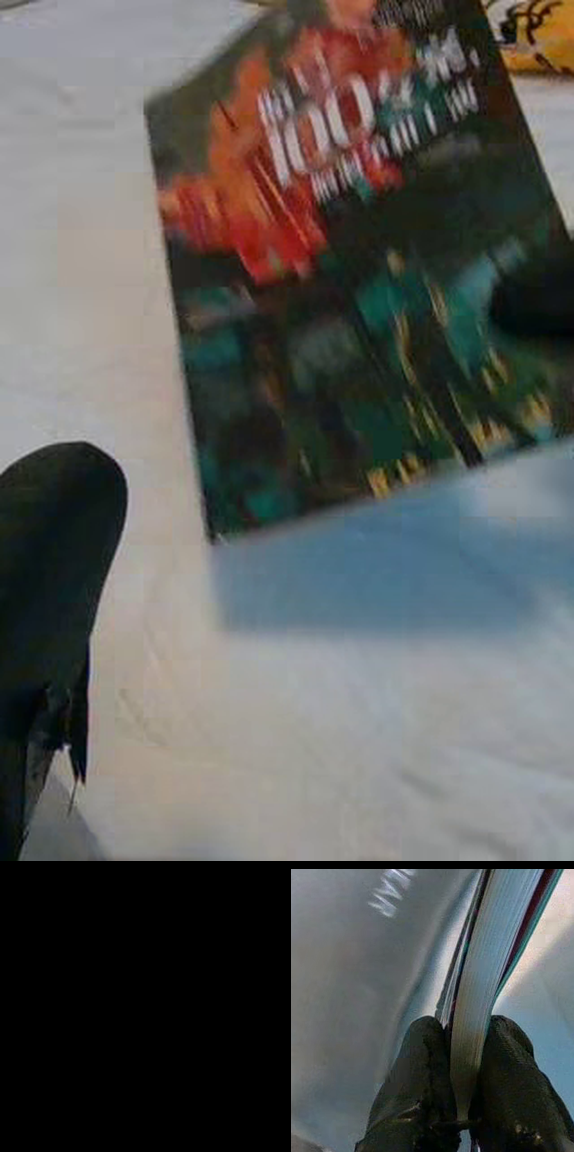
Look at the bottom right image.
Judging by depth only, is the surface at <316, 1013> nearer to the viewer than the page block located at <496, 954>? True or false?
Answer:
False.
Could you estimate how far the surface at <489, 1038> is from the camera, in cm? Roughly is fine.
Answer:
7 centimetres.
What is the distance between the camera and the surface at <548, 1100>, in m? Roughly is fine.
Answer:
0.06 metres.
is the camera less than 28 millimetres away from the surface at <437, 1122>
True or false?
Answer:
False.
